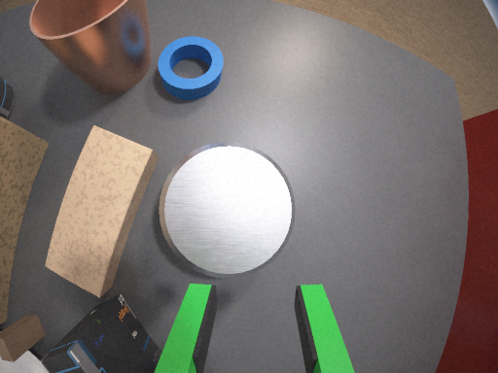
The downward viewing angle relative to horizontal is 78°.
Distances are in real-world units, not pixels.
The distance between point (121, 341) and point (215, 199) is 110 millimetres.
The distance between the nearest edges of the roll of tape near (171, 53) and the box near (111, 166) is 49 millimetres.
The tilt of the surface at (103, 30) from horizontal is 89°.
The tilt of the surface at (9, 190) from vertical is 0°.
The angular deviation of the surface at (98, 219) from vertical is 90°.
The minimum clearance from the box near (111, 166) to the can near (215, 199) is 17 millimetres.
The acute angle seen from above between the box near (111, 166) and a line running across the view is 68°.
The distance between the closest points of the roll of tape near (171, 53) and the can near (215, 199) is 46 millimetres.
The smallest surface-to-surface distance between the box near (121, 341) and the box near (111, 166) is 8 millimetres.
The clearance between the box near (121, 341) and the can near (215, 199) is 62 millimetres.
